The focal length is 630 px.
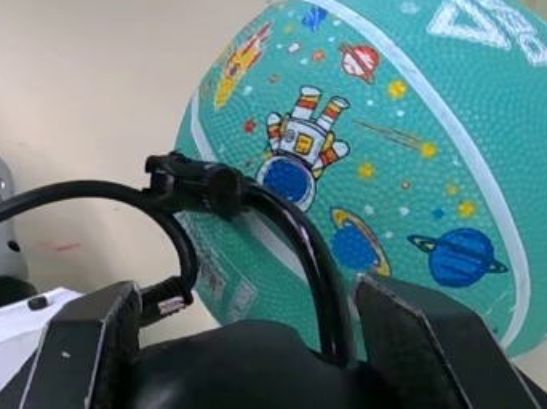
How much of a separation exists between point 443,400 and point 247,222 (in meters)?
0.139

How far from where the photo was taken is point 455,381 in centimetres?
6.9

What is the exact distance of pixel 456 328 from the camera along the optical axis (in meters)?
0.076

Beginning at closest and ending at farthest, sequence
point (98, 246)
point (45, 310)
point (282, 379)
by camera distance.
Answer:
1. point (282, 379)
2. point (45, 310)
3. point (98, 246)

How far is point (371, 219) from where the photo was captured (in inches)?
7.56

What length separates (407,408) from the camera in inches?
3.15

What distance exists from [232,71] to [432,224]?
8.7 centimetres

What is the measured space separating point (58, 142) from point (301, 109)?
9.29 inches

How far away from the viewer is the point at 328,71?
0.202m

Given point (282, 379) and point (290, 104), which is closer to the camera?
point (282, 379)

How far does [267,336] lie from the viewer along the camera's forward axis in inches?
3.10

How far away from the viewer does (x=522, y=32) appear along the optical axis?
21.3 cm

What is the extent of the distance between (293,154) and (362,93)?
27mm

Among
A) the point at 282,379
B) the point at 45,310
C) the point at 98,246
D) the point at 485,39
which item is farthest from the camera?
the point at 98,246

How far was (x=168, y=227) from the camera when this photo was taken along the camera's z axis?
19.1 cm

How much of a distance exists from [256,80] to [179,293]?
76mm

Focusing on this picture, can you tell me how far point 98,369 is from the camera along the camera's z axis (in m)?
0.070

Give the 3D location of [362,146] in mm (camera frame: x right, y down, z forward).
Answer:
(26, -17, 192)

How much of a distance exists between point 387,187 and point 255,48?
7.1cm

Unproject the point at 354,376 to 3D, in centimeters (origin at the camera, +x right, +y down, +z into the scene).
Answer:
(1.0, 2.3, 8.2)

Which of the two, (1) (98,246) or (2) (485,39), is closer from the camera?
(2) (485,39)

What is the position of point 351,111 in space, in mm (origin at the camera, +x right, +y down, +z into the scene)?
(23, -28, 195)

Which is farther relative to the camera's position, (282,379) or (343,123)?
(343,123)
